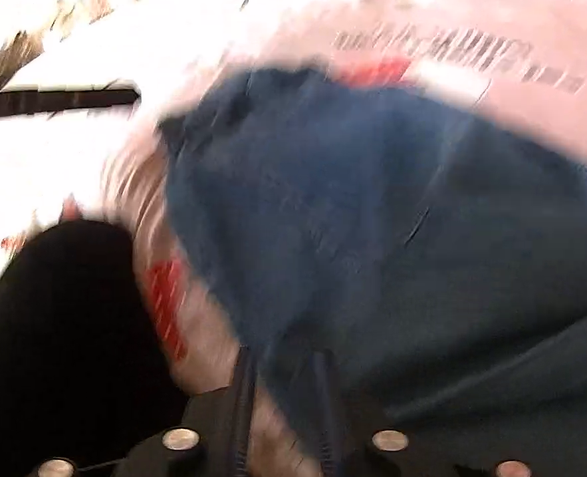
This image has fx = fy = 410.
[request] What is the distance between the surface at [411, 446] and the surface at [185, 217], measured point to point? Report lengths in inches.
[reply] approx 6.9 inches
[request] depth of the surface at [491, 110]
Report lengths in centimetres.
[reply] Maybe 25.5 centimetres.
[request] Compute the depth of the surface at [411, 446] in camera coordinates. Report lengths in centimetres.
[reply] It's roughly 7.3 centimetres from the lens.
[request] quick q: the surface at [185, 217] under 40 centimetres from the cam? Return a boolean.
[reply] True
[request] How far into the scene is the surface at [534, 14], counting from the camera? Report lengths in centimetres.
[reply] Maybe 36.5 centimetres.
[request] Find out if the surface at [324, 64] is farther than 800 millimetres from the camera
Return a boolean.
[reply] False
